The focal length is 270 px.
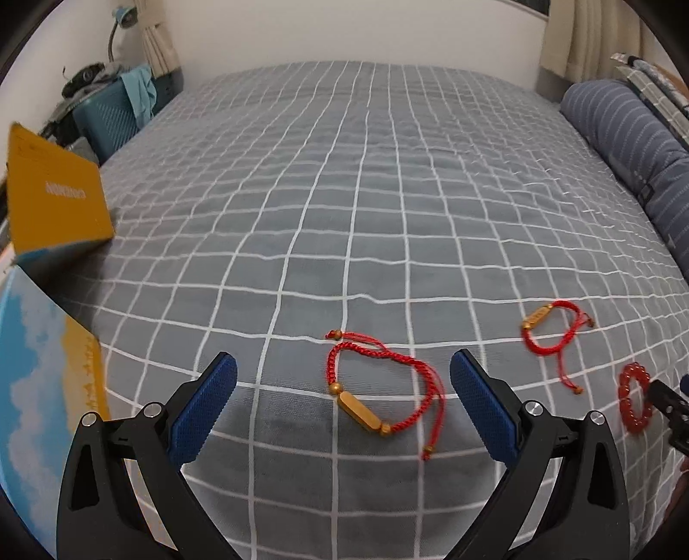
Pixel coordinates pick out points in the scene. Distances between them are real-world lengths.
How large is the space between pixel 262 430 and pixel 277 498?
0.141 feet

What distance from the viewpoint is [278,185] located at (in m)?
0.298

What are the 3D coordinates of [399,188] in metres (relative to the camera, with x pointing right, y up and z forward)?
(0.065, 0.108, 0.284)

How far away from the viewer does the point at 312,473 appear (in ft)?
0.388

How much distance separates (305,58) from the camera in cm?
68.5

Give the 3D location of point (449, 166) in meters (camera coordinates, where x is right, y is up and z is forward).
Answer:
(0.149, 0.163, 0.324)

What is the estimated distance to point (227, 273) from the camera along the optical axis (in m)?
0.208

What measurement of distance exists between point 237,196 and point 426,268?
229 millimetres

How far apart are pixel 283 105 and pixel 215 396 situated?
66.0cm

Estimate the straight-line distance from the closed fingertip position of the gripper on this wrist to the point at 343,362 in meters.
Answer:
0.034

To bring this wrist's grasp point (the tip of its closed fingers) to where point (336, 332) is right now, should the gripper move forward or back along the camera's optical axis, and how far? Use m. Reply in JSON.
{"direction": "forward", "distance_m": 0.041}

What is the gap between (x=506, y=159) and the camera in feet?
1.181

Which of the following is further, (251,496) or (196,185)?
(196,185)

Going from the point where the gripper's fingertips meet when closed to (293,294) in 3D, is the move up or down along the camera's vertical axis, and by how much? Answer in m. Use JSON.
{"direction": "up", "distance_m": 0.026}

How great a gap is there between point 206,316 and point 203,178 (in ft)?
0.843

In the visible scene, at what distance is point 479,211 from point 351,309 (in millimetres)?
192

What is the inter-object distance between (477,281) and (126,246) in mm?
386

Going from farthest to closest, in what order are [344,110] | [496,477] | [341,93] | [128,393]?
1. [341,93]
2. [344,110]
3. [128,393]
4. [496,477]

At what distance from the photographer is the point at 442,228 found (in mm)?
240

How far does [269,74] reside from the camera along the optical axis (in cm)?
64.8

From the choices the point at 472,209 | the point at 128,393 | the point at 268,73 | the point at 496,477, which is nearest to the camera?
the point at 496,477

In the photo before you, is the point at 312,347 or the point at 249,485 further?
the point at 312,347

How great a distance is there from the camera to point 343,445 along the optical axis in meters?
0.129

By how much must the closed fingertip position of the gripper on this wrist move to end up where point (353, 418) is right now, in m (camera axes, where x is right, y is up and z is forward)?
(0.006, -0.043, 0.007)

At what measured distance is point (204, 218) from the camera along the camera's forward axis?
266 mm

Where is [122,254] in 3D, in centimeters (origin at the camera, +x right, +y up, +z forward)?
(-26.7, 3.5, 23.7)

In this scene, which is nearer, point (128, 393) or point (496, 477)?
point (496, 477)
